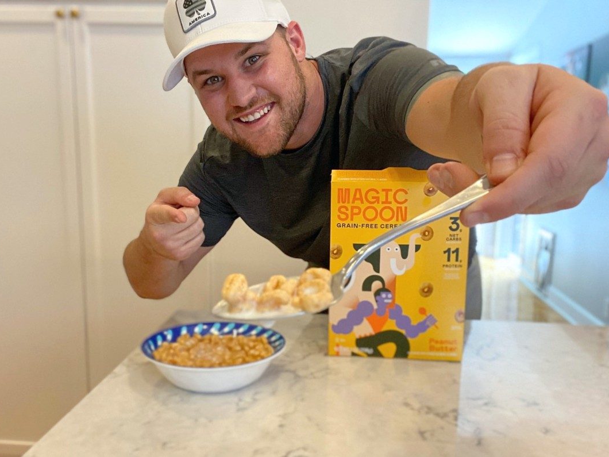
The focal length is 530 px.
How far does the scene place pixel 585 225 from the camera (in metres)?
2.98

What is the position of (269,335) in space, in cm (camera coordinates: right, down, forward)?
(-6, 19, 97)

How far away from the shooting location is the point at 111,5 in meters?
1.53

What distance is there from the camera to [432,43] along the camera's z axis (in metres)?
4.16

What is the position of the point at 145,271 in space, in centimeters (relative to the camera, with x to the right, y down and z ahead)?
(-34, 9, 114)

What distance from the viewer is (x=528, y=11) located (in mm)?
3815

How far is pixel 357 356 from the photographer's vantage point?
98cm

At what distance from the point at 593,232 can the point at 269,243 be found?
7.06 ft

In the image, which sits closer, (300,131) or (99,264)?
(300,131)

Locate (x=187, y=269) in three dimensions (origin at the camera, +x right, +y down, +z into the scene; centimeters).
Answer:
(-27, 9, 122)

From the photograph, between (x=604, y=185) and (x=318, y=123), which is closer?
(x=318, y=123)

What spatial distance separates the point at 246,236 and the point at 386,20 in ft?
2.37

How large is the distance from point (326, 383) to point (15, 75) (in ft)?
4.32

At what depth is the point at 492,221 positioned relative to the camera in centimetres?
43

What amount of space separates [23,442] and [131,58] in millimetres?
1296

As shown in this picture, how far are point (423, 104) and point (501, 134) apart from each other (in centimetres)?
28

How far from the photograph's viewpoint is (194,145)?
5.13ft

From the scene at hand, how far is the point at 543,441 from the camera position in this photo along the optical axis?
71cm

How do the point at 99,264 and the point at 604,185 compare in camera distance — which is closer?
the point at 99,264

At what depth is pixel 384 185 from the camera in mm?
928

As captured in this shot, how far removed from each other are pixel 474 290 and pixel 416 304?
1.23 ft

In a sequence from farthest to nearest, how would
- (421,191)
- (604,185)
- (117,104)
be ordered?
(604,185)
(117,104)
(421,191)

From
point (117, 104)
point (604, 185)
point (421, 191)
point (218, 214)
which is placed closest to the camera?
point (421, 191)
